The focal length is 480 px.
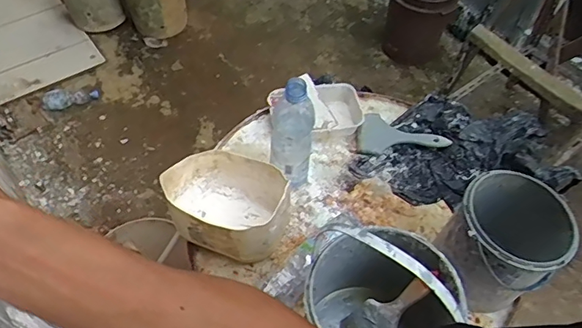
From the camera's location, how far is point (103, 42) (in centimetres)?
257.6

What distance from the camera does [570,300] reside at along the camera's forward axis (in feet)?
5.89

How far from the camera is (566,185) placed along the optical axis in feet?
2.79

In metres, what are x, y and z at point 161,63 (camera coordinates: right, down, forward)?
(-0.664, -0.516, 2.486)

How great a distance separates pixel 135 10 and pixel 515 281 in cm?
238.8

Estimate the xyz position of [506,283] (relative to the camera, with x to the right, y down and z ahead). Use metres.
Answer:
(0.298, 0.165, 0.670)

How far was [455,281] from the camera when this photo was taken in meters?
0.57

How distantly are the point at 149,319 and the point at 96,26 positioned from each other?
102.59 inches

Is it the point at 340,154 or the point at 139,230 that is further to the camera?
the point at 139,230

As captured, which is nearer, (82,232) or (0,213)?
(0,213)

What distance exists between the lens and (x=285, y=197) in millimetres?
687

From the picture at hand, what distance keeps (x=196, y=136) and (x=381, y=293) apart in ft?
5.32

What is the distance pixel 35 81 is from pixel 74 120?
1.065 ft

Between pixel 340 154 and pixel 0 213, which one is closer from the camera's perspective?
pixel 0 213

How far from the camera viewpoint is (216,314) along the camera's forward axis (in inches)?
12.98

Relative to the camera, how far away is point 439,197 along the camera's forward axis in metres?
0.89

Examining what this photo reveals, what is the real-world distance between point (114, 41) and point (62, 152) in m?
0.76

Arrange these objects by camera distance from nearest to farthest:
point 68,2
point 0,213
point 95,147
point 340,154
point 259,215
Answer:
point 0,213 → point 259,215 → point 340,154 → point 95,147 → point 68,2

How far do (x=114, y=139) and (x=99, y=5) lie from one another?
0.80 meters

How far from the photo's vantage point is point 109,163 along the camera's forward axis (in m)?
2.10

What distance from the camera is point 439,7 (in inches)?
91.36

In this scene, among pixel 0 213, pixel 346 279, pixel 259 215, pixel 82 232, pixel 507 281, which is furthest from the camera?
pixel 259 215

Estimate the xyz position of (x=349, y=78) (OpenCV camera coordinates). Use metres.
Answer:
(0.313, -0.461, 2.599)
